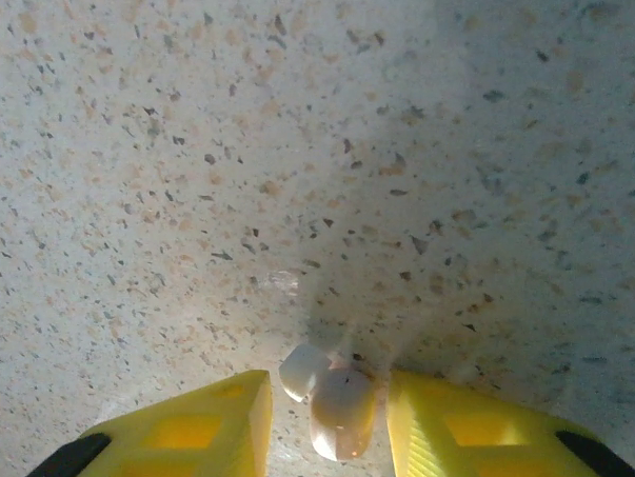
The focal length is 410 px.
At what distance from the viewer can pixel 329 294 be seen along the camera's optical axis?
0.087 m

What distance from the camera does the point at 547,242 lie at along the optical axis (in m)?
0.065

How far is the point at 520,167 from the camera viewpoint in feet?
0.201

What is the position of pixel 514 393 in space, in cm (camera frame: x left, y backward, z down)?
(-3.9, -8.0, 3.0)

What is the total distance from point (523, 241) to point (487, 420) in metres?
0.031

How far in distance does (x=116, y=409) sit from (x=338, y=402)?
0.344ft

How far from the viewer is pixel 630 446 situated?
7.5cm

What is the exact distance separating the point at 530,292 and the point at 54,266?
12.7 centimetres

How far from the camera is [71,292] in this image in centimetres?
12.6

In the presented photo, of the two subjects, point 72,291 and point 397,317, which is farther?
point 72,291

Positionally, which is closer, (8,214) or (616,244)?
(616,244)

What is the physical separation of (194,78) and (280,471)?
113mm

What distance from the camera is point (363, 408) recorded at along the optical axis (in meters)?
0.088

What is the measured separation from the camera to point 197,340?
112mm

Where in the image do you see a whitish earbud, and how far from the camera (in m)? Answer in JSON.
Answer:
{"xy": [331, 403], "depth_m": 0.087}

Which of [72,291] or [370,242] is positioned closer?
[370,242]

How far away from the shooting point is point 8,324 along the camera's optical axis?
0.502 ft

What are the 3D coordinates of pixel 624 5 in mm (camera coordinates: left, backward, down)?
(-37, -49, -28)
